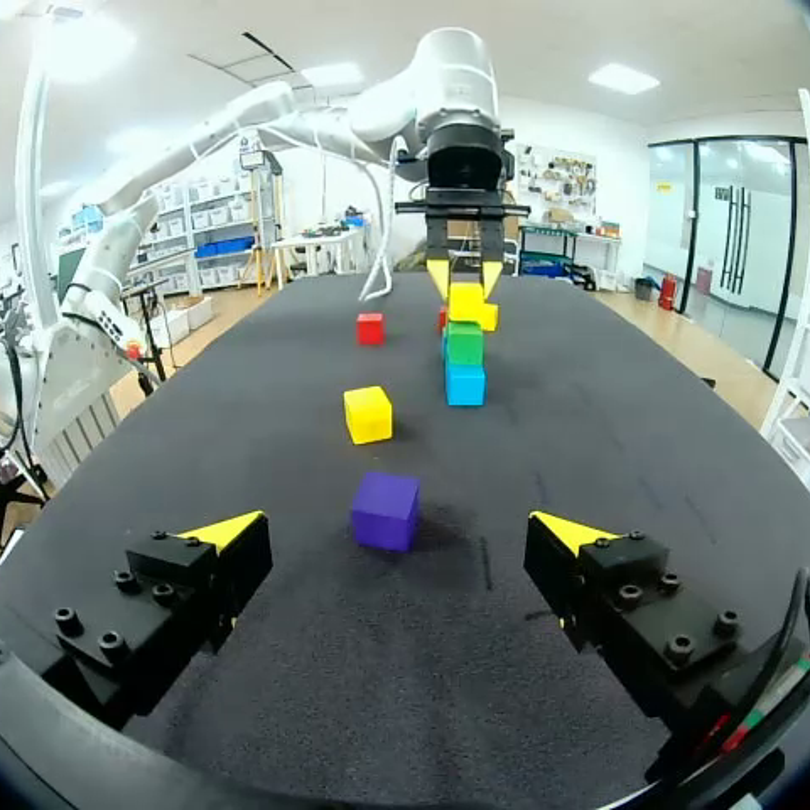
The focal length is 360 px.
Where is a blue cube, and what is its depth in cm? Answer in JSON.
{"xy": [464, 380], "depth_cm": 29.9}
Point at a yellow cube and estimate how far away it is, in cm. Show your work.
Location: (368, 409)
Opposite edges: (364, 388), (373, 441)
Apparent span = √((373 − 364)² + (441 − 388)²) = 54 px
True span ≈ 4.1 cm
Depth = focal length × true span / apparent span = 360 × 4.1 / 54 = 27.3 cm
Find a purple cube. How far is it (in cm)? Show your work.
Location: (387, 498)
Opposite edges: (354, 506), (417, 516)
Apparent span = √((417 − 354)² + (516 − 506)²) = 64 px
True span ≈ 3.2 cm
Depth = focal length × true span / apparent span = 360 × 3.2 / 64 = 18.0 cm
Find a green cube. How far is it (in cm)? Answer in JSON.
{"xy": [461, 336], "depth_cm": 30.1}
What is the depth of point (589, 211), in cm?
397.5
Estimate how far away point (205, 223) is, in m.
3.824
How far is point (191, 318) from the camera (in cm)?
279.8
